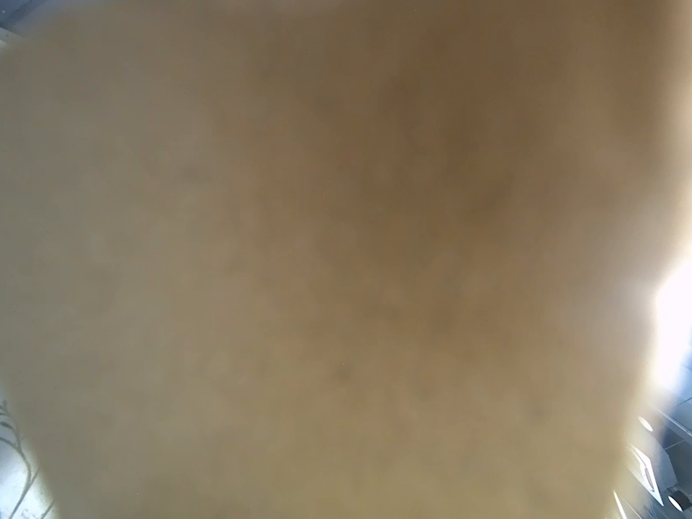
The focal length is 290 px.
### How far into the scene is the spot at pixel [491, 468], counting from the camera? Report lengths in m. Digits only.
0.069

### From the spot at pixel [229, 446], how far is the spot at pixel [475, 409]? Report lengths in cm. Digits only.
8.4

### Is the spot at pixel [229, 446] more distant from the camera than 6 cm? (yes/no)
Yes

